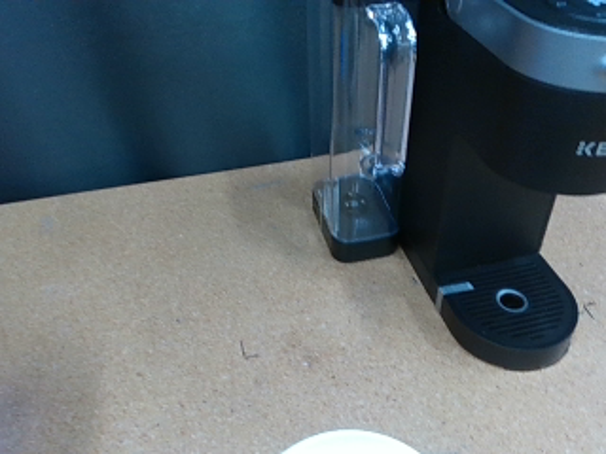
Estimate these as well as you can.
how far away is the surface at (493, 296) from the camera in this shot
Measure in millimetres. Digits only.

554

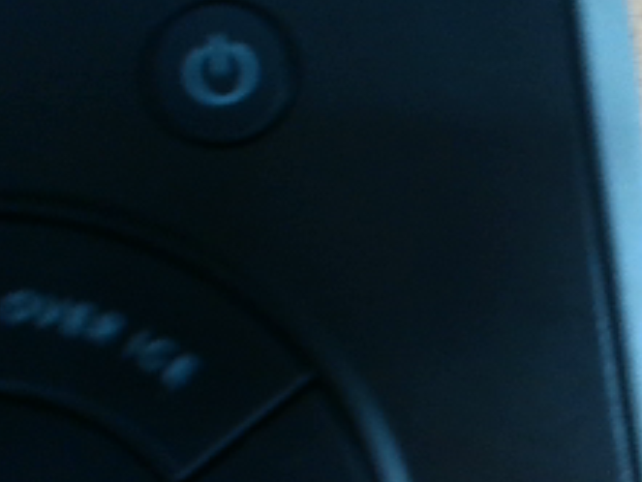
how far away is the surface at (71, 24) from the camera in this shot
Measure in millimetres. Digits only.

74

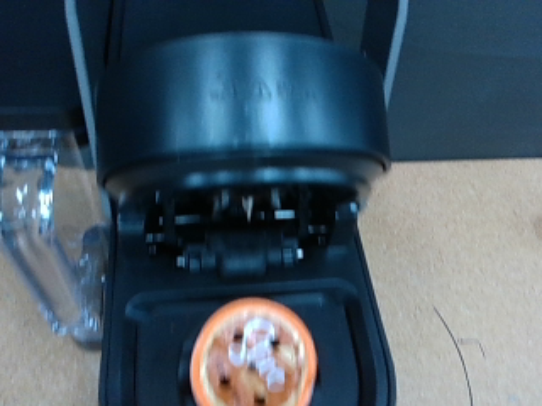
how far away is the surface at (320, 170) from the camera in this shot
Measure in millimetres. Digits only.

157

